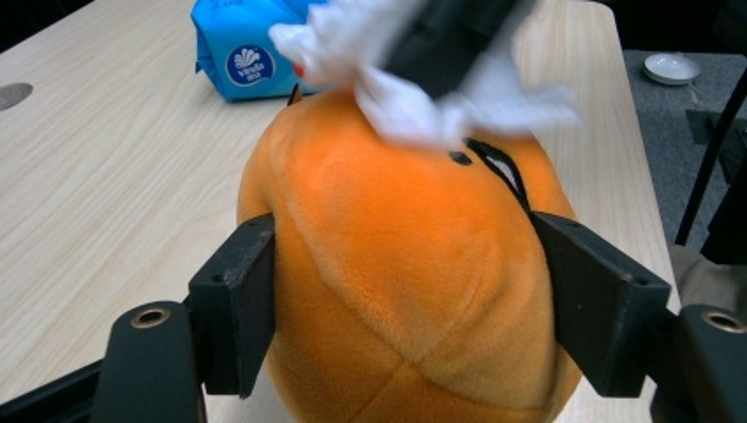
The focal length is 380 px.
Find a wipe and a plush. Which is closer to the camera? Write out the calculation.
Wipe: at (242, 64), depth: about 27.5 cm
Plush: at (413, 341), depth: about 6.7 cm
Depths: 6.7 < 27.5
Closer: plush
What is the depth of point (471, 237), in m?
0.070
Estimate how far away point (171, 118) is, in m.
0.298
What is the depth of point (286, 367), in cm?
8.0
